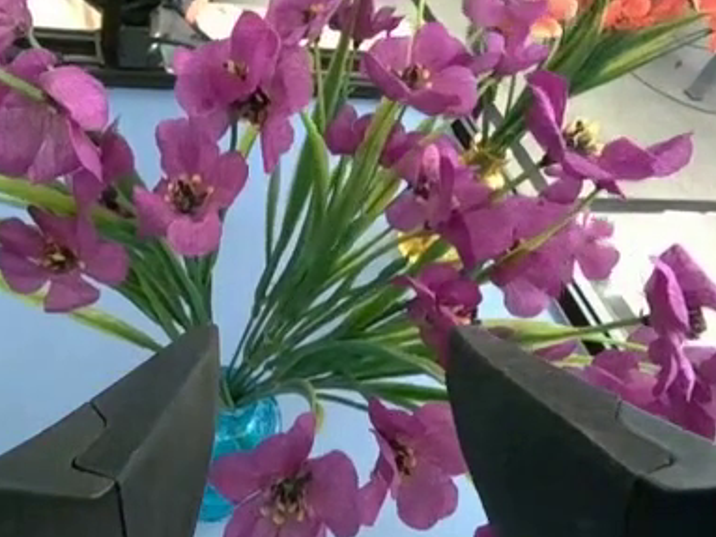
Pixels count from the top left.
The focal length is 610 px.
Which way, right or left, should the blue vase be pushed, as seen from the camera, to bring it to the middle of the picture? right
If I add a logo on one half, which half makes it overlap the blue vase, left or right? left
